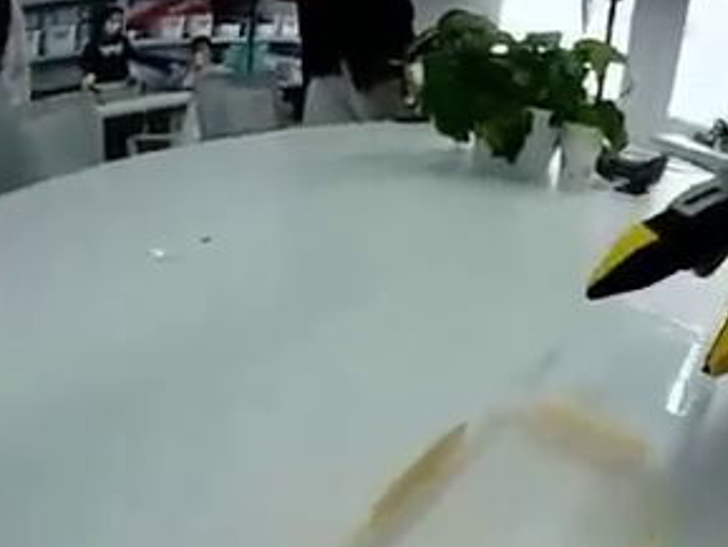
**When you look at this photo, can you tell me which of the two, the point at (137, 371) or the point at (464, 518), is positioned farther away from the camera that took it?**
the point at (137, 371)

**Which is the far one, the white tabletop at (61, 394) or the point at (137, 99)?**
the point at (137, 99)

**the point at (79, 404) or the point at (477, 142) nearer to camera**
the point at (79, 404)

